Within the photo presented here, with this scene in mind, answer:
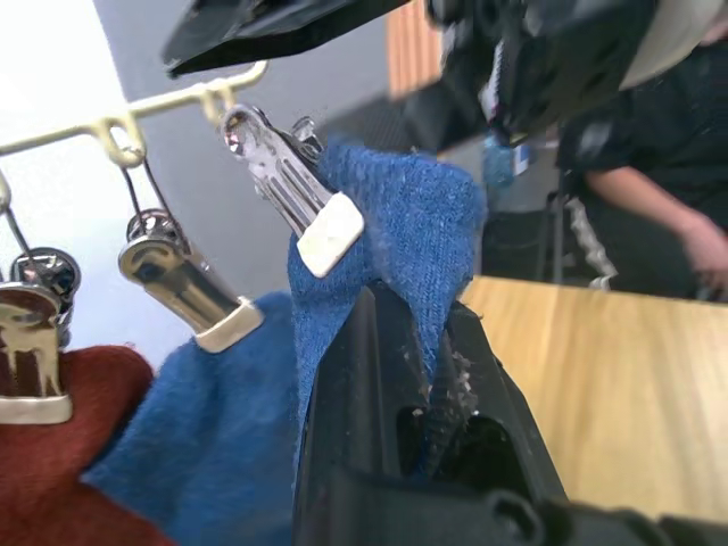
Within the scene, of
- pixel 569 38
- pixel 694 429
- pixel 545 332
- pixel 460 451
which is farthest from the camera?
pixel 545 332

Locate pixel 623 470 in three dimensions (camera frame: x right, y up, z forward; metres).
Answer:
(0.182, -0.137, 0.309)

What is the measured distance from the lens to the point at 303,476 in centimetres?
6.1

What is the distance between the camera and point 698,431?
0.33m

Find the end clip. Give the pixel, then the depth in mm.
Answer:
(298, 200), 114 mm

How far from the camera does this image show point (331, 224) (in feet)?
0.34

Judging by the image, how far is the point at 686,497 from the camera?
0.29 meters

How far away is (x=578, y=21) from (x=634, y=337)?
409 mm

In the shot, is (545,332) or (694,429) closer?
(694,429)

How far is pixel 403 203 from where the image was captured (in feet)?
0.28

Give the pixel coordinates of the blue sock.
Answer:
[391,246]

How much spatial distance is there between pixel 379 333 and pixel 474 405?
0.058 ft

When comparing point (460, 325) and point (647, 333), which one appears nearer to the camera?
point (460, 325)

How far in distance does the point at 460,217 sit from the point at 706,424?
0.37m

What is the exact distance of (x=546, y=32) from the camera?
0.10 meters

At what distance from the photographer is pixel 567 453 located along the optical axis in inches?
12.82

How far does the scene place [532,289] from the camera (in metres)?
0.52

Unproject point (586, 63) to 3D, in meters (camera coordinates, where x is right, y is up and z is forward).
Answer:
(0.055, 0.052, 0.108)
